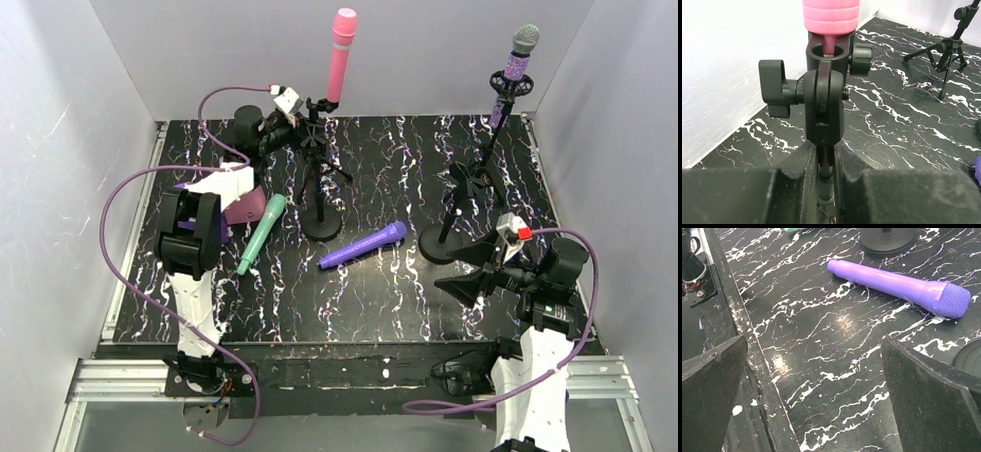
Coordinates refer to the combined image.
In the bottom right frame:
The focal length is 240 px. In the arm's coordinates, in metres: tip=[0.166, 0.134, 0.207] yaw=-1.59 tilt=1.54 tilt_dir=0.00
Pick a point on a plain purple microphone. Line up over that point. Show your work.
Plain purple microphone: at (899, 286)
Spot straight below the gripper: (860, 418)
Error right in the image ~ 0.082 m
Error up in the image ~ 0.169 m
Image right, in the arm's axes = (cos(yaw), sin(yaw)) = (cos(-1.59), sin(-1.59)) = (-0.019, -1.000)
Image up, in the arm's axes = (-sin(yaw), cos(yaw)) = (1.000, -0.019)
Move = error right * image right + error up * image up = 0.082 * (-0.019, -1.000) + 0.169 * (1.000, -0.019) = (0.167, -0.085) m
New position = tip + move = (0.166, 0.134) + (0.167, -0.085) = (0.333, 0.049) m
Length of the move = sqrt(0.167**2 + (-0.085)**2) = 0.187 m
Already lined up (within 0.02 m)? 0.187 >= 0.02, so no
